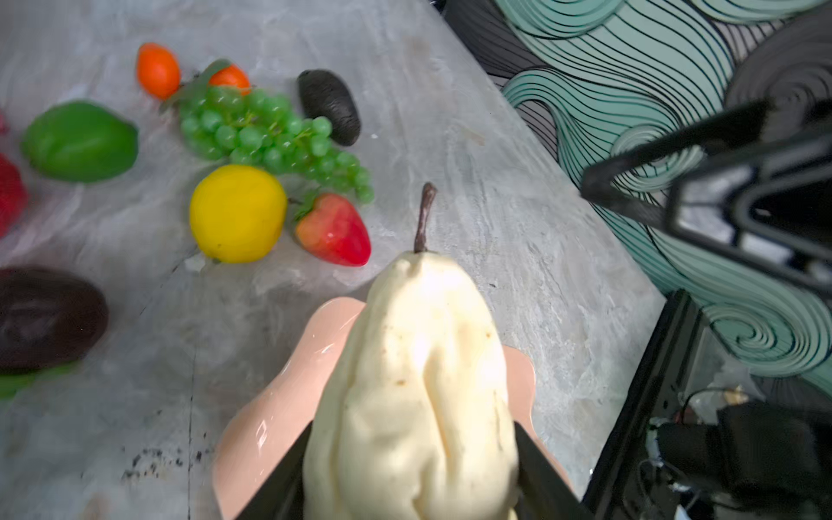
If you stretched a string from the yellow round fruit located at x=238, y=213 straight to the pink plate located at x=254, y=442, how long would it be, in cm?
15.0 cm
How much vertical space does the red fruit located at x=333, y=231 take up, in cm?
4.9 cm
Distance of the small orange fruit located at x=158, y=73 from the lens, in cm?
26.5 cm
